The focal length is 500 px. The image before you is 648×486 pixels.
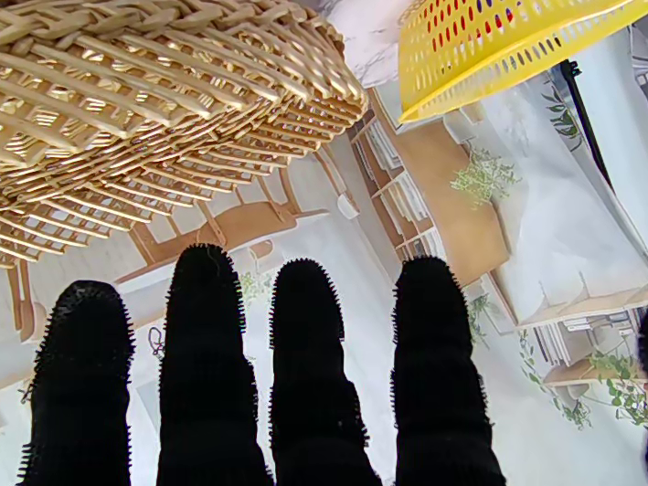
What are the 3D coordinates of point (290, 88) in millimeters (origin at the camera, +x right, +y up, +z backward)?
(-13, 61, -196)

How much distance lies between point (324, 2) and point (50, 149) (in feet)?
0.668

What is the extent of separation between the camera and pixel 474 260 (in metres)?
1.051

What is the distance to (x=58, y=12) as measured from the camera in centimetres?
16.1

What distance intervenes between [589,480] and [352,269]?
2.320ft

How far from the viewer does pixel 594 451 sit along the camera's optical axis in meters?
1.069

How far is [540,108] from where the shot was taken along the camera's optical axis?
116.7 cm

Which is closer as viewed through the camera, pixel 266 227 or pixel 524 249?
pixel 266 227

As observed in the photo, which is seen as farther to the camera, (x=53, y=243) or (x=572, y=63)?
(x=572, y=63)

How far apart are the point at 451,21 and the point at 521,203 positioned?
2.777 feet

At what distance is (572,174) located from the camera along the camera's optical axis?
3.780ft

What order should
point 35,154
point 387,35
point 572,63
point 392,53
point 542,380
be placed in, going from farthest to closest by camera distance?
point 572,63 → point 542,380 → point 392,53 → point 387,35 → point 35,154

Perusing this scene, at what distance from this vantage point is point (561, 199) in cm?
112.2

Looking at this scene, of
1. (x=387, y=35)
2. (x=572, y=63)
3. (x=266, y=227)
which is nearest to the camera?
(x=387, y=35)

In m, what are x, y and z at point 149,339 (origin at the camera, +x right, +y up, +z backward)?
(-0.226, -0.125, -0.646)

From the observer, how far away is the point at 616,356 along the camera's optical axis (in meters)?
1.169

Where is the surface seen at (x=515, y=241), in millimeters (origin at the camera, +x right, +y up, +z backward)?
(419, 3, -1090)

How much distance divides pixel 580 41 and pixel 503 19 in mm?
150

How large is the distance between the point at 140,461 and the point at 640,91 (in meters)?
2.245

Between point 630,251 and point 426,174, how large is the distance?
1.839 ft

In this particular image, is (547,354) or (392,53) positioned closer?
(392,53)

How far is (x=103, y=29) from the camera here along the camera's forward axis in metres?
0.166

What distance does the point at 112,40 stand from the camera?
0.167m
